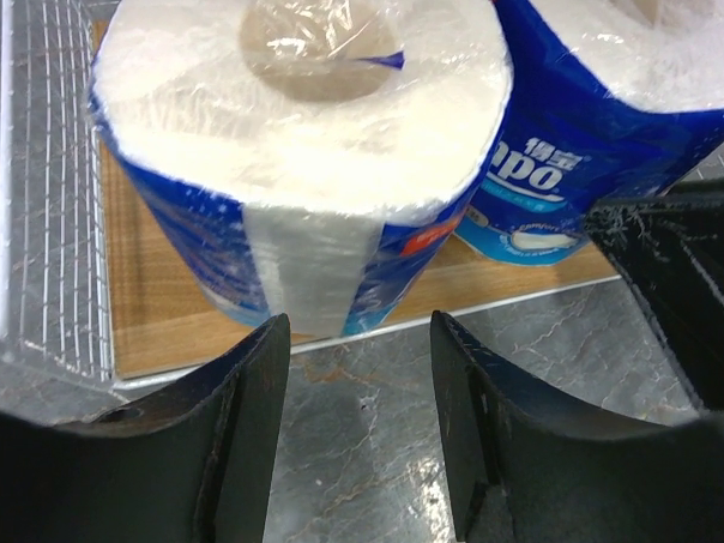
The depth of the surface at 332,382 is 8.3 inches.
The estimated depth of the surface at 706,149 from the camera is 5.5 inches.
The z-distance from the camera to the surface at 523,332 is 9.1 inches.
In the comparison between the surface at 191,281 and the surface at 633,124, the closer to the camera is the surface at 633,124.
